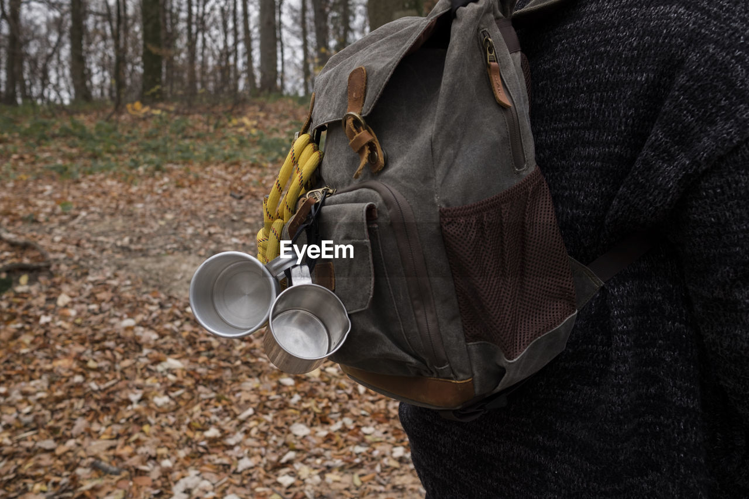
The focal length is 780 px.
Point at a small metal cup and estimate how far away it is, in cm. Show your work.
Location: (305, 326)
Edges: (287, 371), (320, 286)
Apparent size = sqrt((320 - 287)^2 + (371 - 286)^2) = 91 px
Real size ≈ 9.5 cm
Distance = focal length * real size / apparent size = 780 * 9.5 / 91 = 81.4 cm
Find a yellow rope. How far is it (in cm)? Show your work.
Location: (286, 207)
Edges: (259, 259), (310, 136)
Apparent size = sqrt((310 - 259)^2 + (259 - 136)^2) = 133 px
Real size ≈ 15.6 cm
Distance = focal length * real size / apparent size = 780 * 15.6 / 133 = 91.5 cm
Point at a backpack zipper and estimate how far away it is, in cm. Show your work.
Location: (503, 101)
Edges: (482, 29), (523, 168)
Apparent size = sqrt((523 - 482)^2 + (168 - 29)^2) = 145 px
Real size ≈ 14.7 cm
Distance = focal length * real size / apparent size = 780 * 14.7 / 145 = 79.1 cm
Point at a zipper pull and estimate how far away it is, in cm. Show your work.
Location: (494, 72)
Edges: (484, 30), (504, 107)
Apparent size = sqrt((504 - 484)^2 + (107 - 30)^2) = 80 px
Real size ≈ 8.1 cm
Distance = focal length * real size / apparent size = 780 * 8.1 / 80 = 79.0 cm
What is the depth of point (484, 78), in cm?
78.8
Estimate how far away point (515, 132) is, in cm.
79.3
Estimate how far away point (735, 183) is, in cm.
70.8
